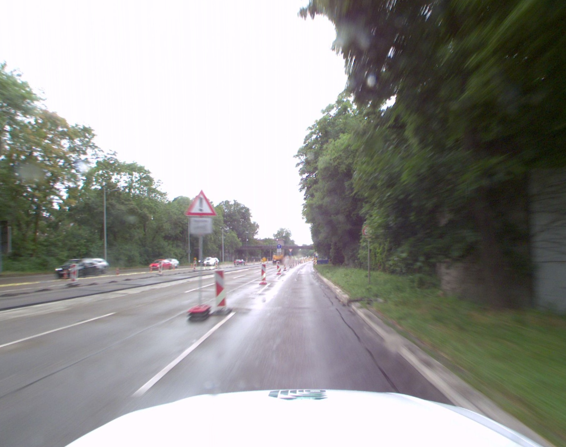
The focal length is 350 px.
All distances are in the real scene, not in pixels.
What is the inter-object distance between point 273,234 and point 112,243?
21.2 meters

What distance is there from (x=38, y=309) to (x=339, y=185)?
25.3 m

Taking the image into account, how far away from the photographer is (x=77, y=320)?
875cm

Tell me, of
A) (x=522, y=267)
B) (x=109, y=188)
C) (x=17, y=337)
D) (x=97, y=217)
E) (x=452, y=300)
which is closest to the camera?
(x=17, y=337)

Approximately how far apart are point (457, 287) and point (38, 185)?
34.2 meters

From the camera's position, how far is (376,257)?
22274 millimetres

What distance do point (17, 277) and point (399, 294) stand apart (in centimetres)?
3056

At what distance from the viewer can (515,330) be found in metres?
4.90

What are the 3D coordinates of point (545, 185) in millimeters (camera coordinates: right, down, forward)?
(5935, -821, 7835)

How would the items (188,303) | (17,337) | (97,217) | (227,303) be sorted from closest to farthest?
(17,337) → (227,303) → (188,303) → (97,217)

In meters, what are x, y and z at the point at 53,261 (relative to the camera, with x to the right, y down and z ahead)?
(-22.98, 3.92, 35.74)

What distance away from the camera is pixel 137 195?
53886 millimetres

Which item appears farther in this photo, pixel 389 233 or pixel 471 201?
pixel 389 233

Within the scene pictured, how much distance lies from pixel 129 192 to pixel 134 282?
107 feet

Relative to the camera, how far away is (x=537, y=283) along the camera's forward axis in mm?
7762

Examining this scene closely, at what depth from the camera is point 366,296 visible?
12.0 meters

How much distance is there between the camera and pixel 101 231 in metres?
46.3

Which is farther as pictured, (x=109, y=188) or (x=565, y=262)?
(x=109, y=188)

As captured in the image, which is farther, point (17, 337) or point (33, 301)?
point (33, 301)

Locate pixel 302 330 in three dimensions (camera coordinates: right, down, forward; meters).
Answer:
(0.42, 2.22, 7.11)

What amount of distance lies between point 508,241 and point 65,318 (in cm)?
1124

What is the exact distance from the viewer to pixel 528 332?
4.65 meters

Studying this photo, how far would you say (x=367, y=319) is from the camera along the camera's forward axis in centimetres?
810
